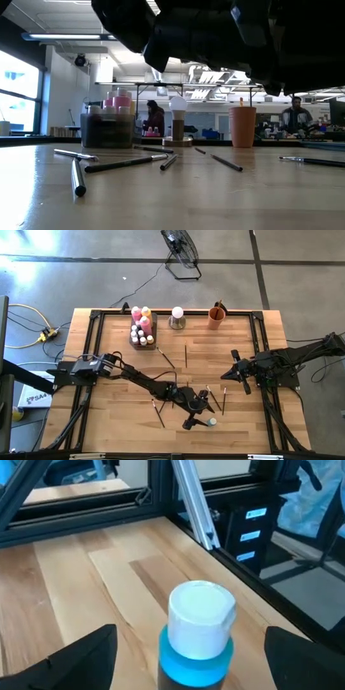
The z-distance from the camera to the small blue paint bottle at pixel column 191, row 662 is 113 mm.
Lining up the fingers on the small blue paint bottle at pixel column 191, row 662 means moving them 1 mm left and 10 mm down.
